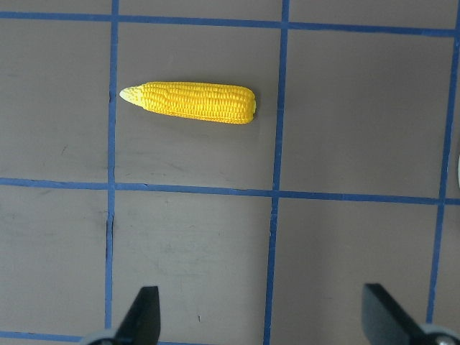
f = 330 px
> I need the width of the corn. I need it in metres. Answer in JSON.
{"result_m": 0.047}
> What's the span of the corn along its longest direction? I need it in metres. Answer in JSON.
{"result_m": 0.183}
